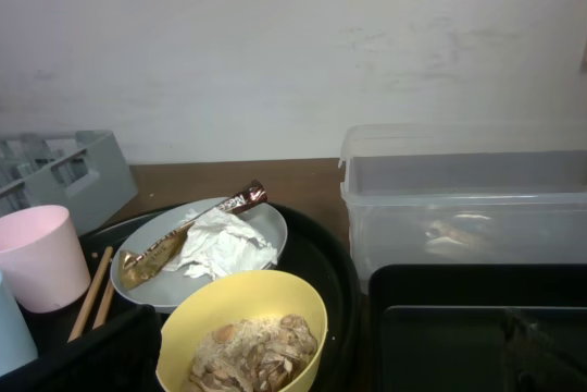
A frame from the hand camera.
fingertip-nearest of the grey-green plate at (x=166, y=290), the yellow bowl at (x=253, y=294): the yellow bowl
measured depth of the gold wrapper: 14in
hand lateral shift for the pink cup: 10in left
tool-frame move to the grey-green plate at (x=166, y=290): 6in left, 6in down, 8in forward
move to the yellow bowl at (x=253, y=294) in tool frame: 2in left, 5in down, 6in forward
